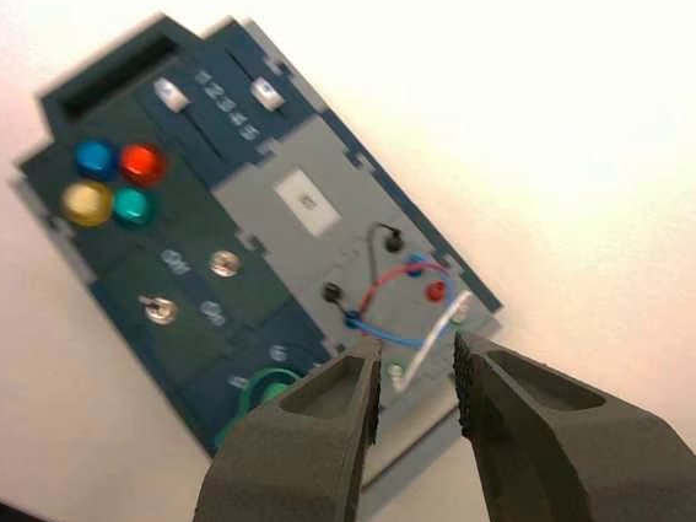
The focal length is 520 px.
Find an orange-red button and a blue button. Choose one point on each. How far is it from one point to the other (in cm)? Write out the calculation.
Orange-red button: at (144, 165), depth ≈ 37.9 cm
Blue button: at (93, 155), depth ≈ 37.9 cm
Difference in the image plane ≈ 3.8 cm
Depth difference = 37.9 − 37.9 = 0.0 cm
Total distance = √(difference in the image plane² + depth difference²) = √(3.8² + 0.0²) = 3.8 cm
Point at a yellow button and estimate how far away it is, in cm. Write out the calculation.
Pixel: (86, 195)
Edge pixels: (63, 203), (111, 203)
Apparent span = 111 − 63 = 48 px
Real span ≈ 3.3 cm
Distance = focal length × real span ÷ apparent span = 520 × 3.3 ÷ 48 = 35.8 cm
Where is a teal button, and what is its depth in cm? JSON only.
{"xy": [133, 205], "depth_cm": 37.1}
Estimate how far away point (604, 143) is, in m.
0.496
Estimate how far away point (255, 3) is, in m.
0.519
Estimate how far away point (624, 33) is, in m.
0.522
